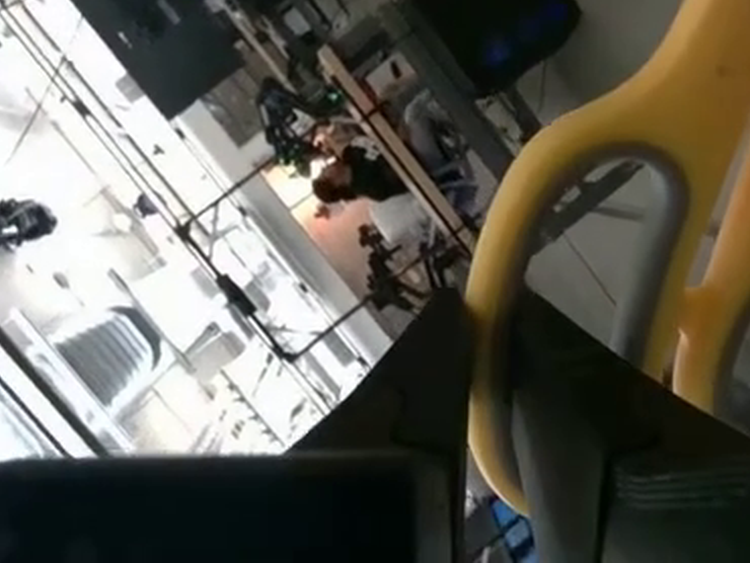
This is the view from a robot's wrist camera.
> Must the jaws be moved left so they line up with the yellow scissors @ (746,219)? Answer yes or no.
no
